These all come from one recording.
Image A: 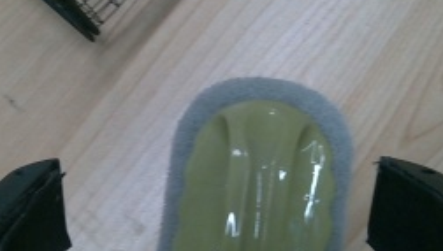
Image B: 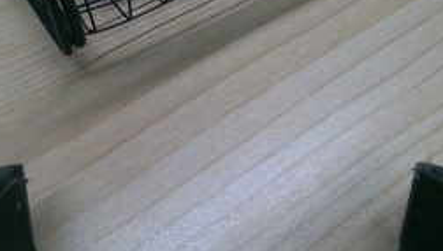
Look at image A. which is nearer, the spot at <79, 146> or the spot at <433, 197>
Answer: the spot at <433, 197>
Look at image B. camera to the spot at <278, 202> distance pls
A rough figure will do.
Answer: approximately 4 inches
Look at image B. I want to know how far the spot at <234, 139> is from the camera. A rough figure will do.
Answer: approximately 4 inches
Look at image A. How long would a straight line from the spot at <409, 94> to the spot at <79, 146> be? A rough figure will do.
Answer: approximately 7 inches
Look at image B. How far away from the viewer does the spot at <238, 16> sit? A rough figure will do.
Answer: approximately 5 inches
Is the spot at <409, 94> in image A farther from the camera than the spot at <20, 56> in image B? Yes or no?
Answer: yes
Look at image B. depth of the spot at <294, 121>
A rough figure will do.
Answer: approximately 5 inches
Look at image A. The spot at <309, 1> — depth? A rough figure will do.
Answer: approximately 8 inches
